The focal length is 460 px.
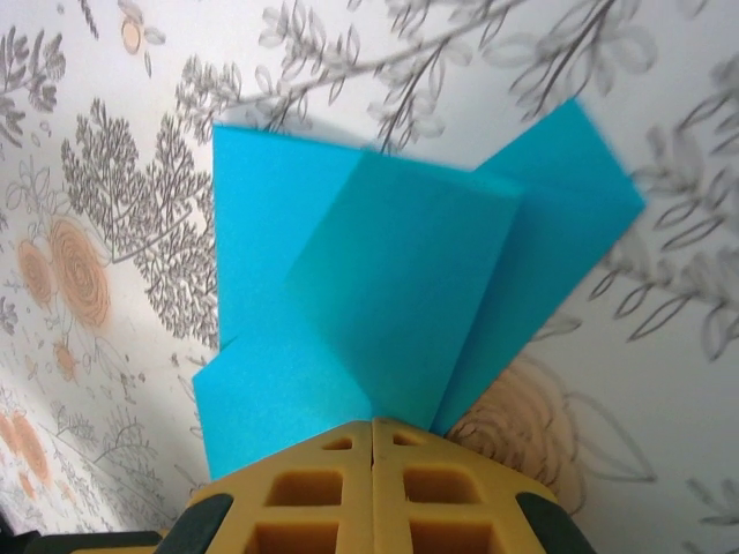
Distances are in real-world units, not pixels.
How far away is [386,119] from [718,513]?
7.4cm

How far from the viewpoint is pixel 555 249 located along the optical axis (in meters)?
0.06

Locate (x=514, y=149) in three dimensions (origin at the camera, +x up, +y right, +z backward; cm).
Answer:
(1.8, 2.0, -6.3)

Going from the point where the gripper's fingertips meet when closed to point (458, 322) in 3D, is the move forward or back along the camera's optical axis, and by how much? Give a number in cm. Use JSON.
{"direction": "back", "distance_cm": 1.8}

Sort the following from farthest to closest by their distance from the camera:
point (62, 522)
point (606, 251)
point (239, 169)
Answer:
point (62, 522) > point (239, 169) > point (606, 251)

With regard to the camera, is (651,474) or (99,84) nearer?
(651,474)

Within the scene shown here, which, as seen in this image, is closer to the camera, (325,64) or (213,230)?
(325,64)

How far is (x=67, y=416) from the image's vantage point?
210 millimetres

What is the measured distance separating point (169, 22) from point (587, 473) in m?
0.12

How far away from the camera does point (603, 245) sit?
0.197 ft

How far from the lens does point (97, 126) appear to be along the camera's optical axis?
127 mm

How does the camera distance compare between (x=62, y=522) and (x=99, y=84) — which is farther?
(x=62, y=522)

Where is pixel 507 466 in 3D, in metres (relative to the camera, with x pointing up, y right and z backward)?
(-0.030, 0.021, -0.071)

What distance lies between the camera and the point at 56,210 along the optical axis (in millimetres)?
157

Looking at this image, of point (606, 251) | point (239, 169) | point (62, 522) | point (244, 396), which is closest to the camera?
point (606, 251)

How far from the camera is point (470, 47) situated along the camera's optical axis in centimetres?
6.4

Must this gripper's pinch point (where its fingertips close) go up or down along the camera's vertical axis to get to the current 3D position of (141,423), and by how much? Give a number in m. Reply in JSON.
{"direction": "down", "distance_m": 0.019}

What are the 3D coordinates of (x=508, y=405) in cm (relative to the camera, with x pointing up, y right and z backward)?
(-2.2, 2.3, -7.5)

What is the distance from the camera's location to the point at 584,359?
6.6cm

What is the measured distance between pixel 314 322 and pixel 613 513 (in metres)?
0.06

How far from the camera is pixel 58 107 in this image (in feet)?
0.45

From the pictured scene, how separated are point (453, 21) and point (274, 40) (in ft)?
0.12

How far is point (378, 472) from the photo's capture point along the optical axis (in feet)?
0.23

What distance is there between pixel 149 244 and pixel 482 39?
10.3 cm

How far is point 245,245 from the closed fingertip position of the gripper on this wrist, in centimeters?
5.0

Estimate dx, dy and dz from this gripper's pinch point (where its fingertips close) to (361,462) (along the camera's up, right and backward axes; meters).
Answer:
(0.004, -0.002, 0.021)

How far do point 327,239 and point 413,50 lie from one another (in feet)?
0.12
